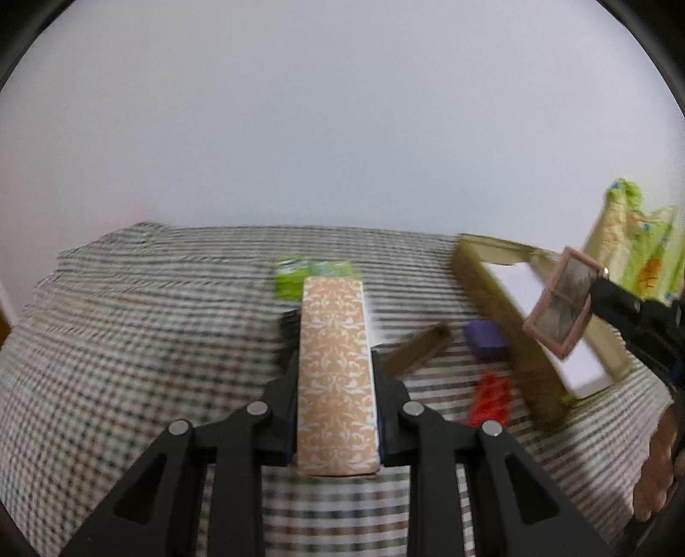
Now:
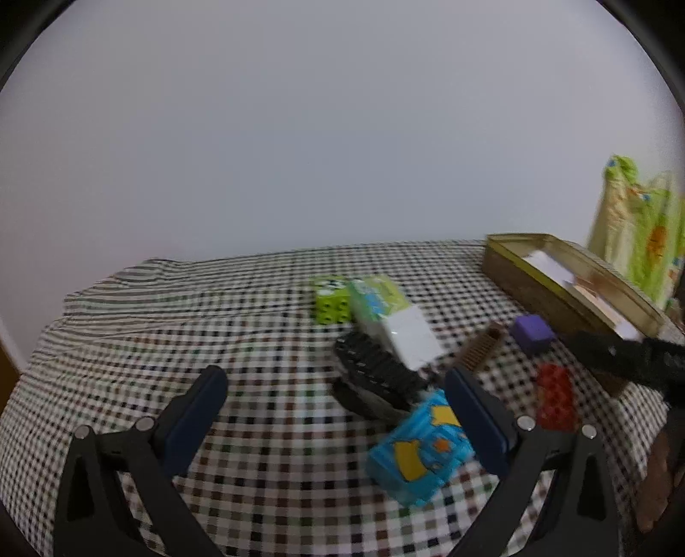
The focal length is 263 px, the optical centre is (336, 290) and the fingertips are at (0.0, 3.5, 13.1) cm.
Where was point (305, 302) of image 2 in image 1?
[272, 277]
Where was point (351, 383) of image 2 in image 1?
[290, 355]
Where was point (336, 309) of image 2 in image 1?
[297, 287]
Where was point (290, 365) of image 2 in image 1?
[245, 333]
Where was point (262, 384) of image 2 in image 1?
[217, 348]
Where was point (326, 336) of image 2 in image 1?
[282, 311]
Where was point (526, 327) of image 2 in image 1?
[477, 330]
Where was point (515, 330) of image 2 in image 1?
[467, 332]
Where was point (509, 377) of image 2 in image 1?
[448, 377]
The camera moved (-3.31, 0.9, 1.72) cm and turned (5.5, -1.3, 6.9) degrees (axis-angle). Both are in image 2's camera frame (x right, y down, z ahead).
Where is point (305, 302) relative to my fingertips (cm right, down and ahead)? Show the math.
In image 1: (272, 277)
Lens distortion: too large to triangulate
Depth by eye: about 27.2 cm
Right of the camera = (x - centre x) * depth / focal length = (305 - 336) * 27.2 / 263 = -3.2 cm
Down from the camera = (y - centre y) * depth / focal length = (302 - 290) * 27.2 / 263 = 1.2 cm
From the fingertips = (right, down, depth) - fingertips = (-3.2, 1.2, 27.2) - (0.0, 3.5, 13.1) = (-3.2, -2.3, 14.1) cm
Between the fingers? no
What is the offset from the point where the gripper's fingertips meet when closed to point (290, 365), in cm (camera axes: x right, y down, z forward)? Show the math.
In image 1: (245, 333)
Lens distortion: too large to triangulate
Depth by eye: about 19.9 cm
Right of the camera: about -3.6 cm
Down from the camera: about 5.9 cm
From the fingertips = (right, down, depth) - fingertips = (-3.6, 5.9, 19.9) - (0.0, 3.5, 13.1) = (-3.6, 2.4, 6.8) cm
Between the fingers? no
